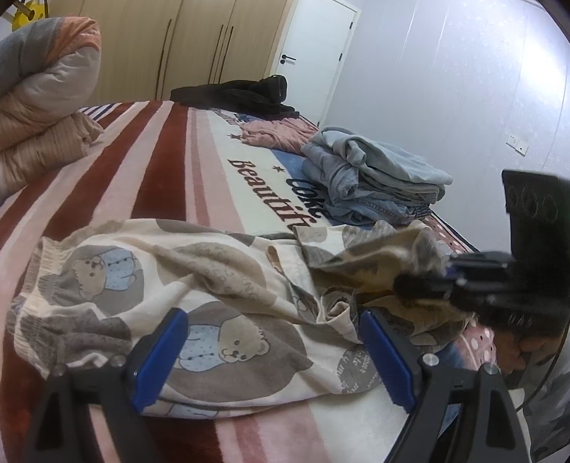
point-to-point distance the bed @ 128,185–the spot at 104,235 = 17 cm
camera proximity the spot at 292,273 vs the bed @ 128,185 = The spot at 292,273
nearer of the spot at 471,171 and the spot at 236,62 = The spot at 471,171
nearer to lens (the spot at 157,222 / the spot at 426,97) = The spot at 157,222
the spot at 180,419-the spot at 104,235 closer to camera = The spot at 180,419
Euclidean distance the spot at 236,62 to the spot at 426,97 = 160 cm
